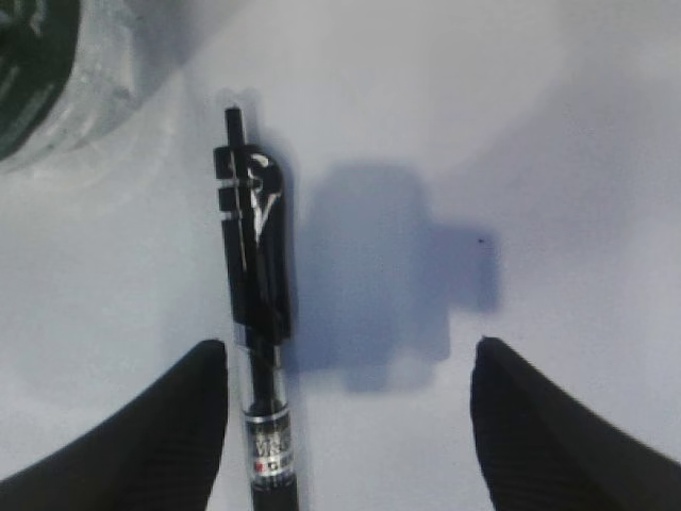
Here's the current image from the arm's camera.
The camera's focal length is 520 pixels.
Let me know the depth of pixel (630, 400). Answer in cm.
about 13.9 centimetres
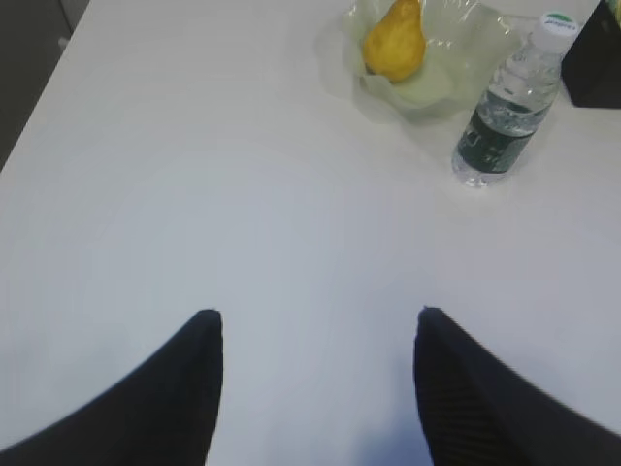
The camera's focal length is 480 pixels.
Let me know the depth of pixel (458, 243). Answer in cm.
about 46.0 centimetres
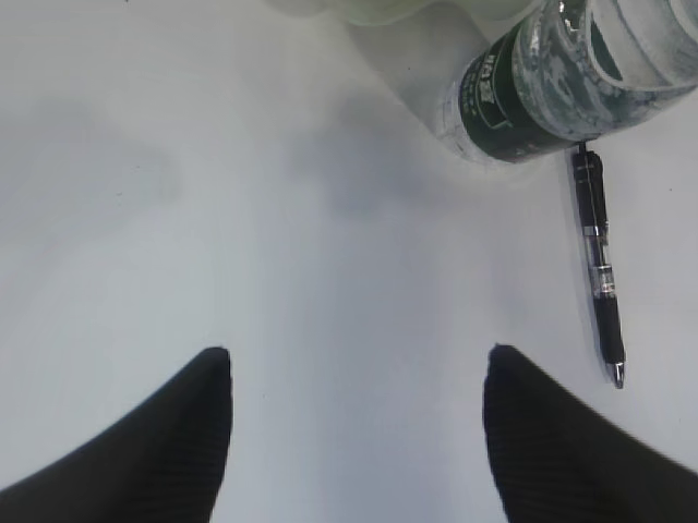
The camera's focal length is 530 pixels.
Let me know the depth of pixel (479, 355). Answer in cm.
about 30.0 centimetres
